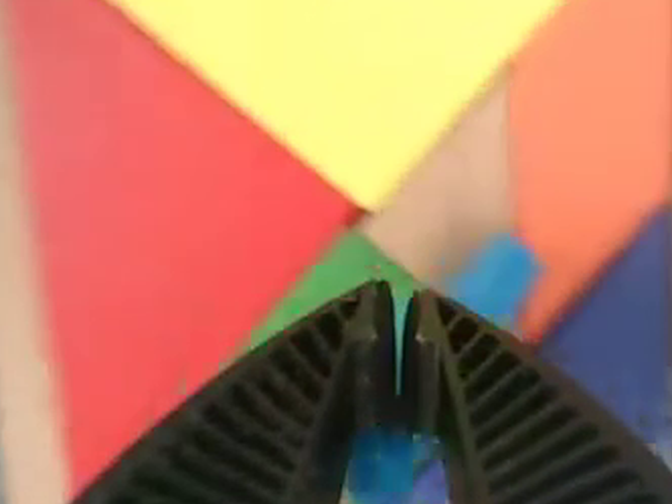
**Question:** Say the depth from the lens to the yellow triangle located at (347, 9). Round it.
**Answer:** 6 inches

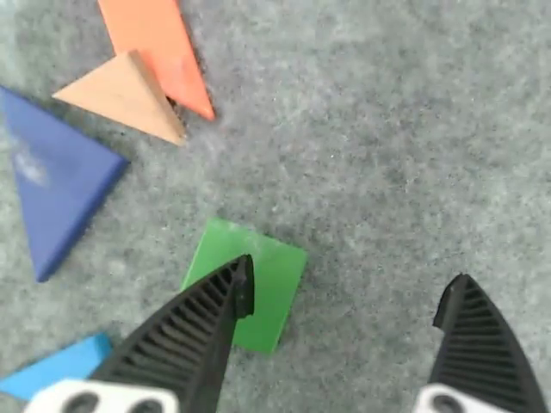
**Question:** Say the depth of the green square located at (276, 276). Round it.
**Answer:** 5 inches

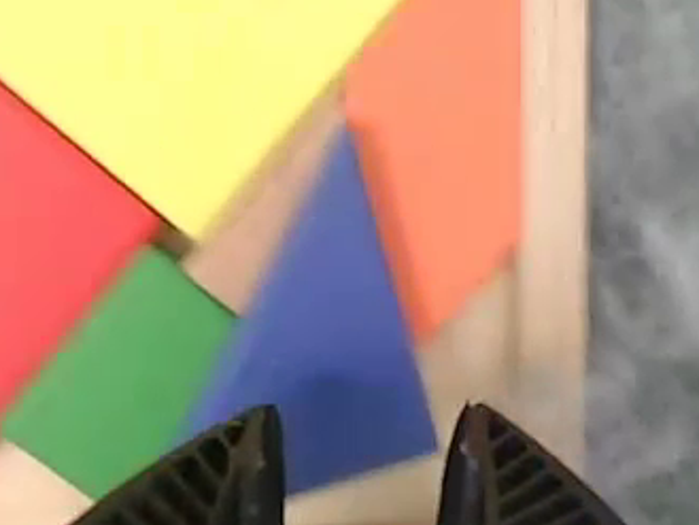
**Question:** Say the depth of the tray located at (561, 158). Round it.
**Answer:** 6 inches

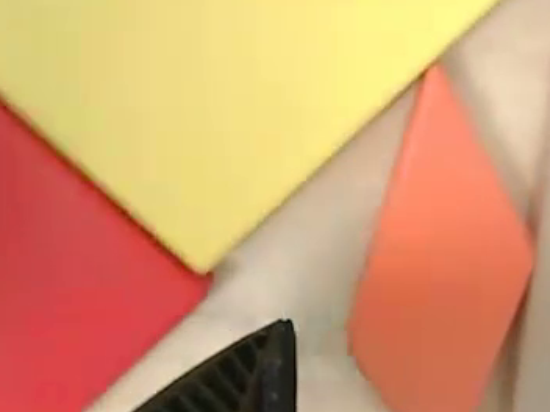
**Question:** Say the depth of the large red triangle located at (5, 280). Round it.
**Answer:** 5 inches

